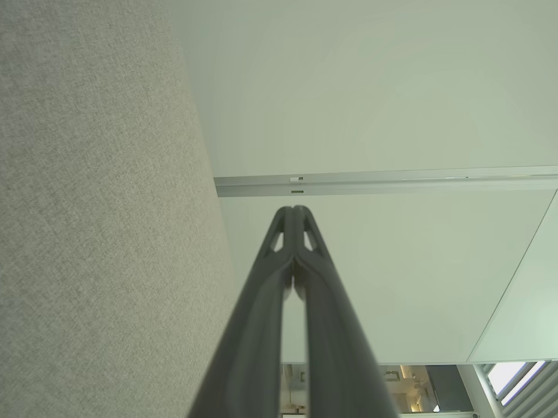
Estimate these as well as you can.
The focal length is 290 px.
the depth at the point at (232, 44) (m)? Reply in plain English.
About 0.595 m from the camera.
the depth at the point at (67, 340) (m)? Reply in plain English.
About 0.173 m from the camera.
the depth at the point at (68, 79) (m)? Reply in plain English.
About 0.172 m from the camera.
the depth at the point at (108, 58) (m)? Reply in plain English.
About 0.207 m from the camera.
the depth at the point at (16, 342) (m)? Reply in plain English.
About 0.143 m from the camera.
